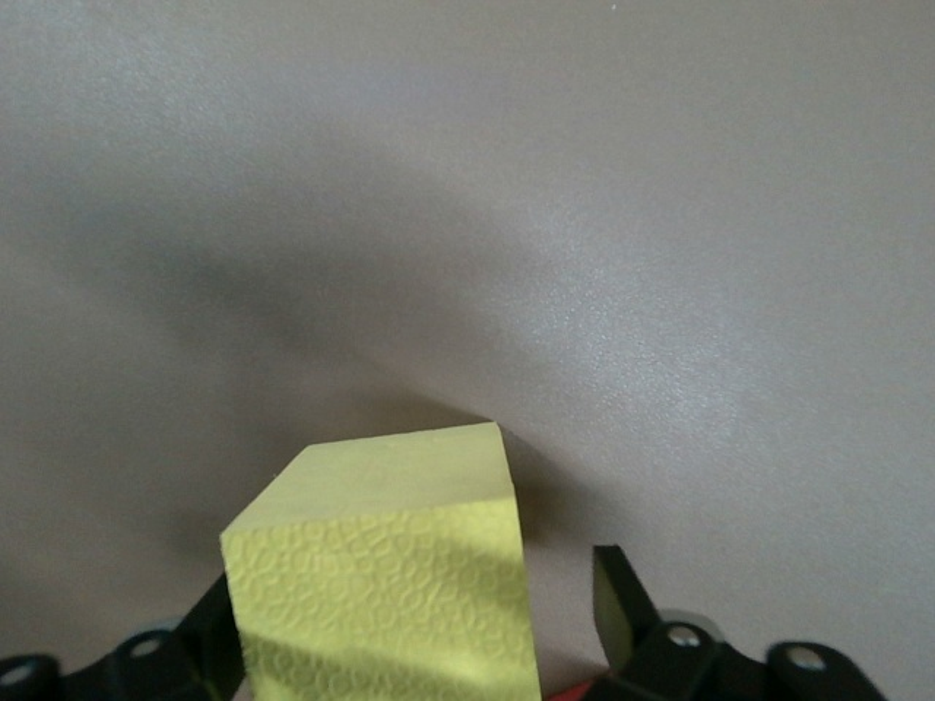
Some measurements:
**Question:** Are my finger tips less than 3 centimetres off from the yellow block near (374, 568)? Write 1 for yes and 0 for no.
**Answer:** 0

